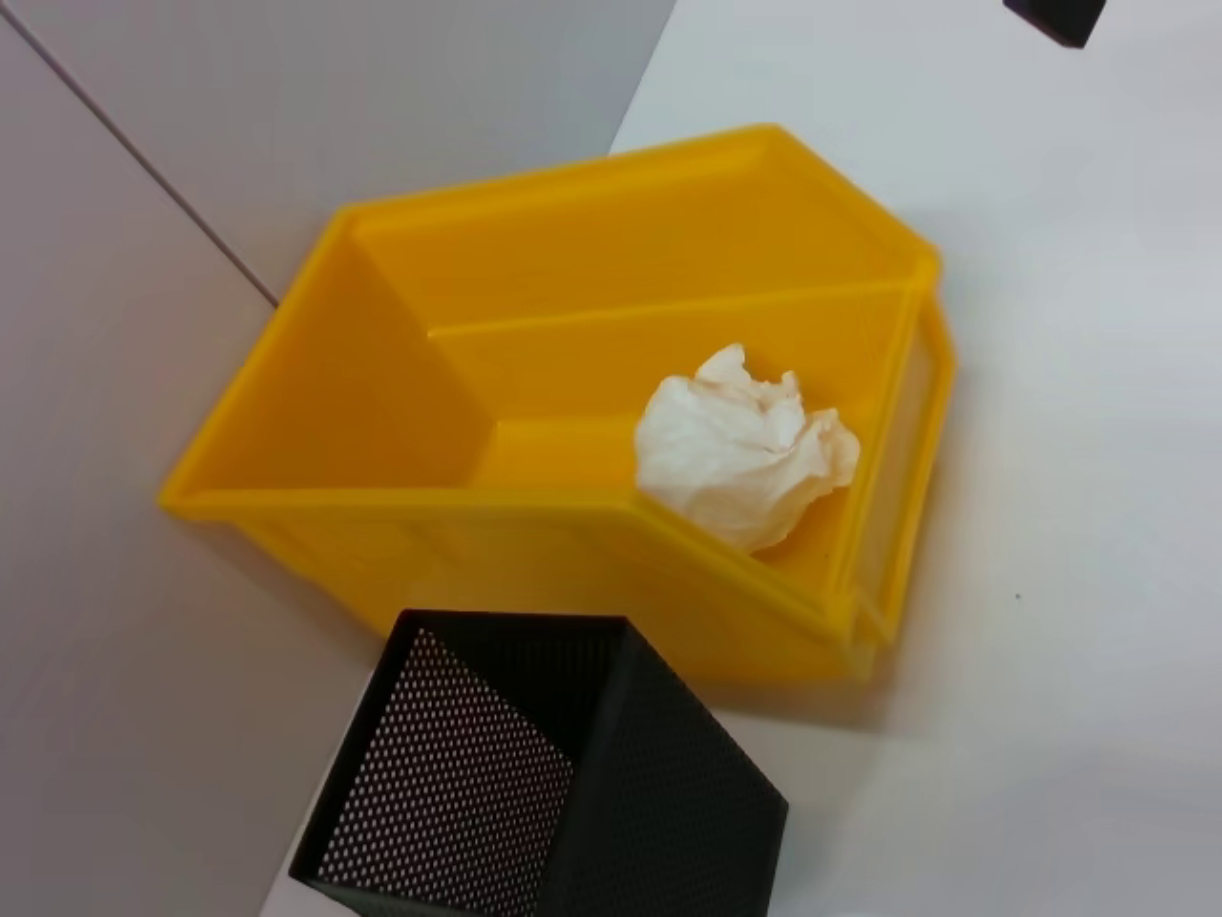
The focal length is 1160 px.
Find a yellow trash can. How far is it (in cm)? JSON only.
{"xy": [417, 438], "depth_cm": 46.7}
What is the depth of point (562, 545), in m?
0.313
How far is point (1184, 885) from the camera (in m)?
0.284
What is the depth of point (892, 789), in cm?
33.3
